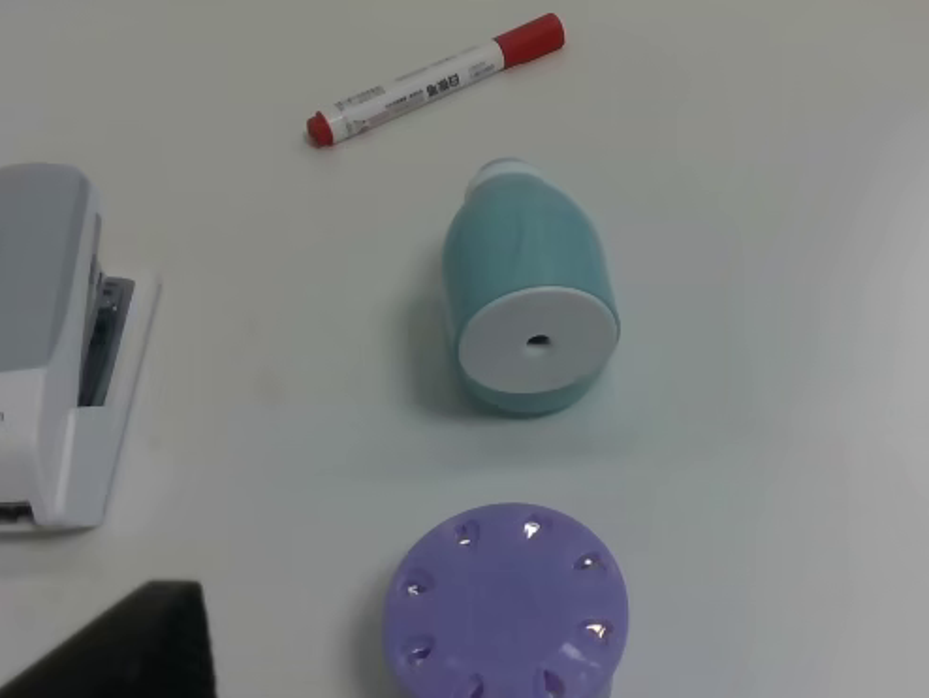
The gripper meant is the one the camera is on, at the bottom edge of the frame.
sideways offset the sharpener vs gripper
Measure in inches. 1 inch to the left
does the stapler fall within 6 inches of gripper tips
Reply YES or NO. NO
Forward gap along the gripper's pointing direction between gripper tips and the sharpener, in inches? About 11 inches
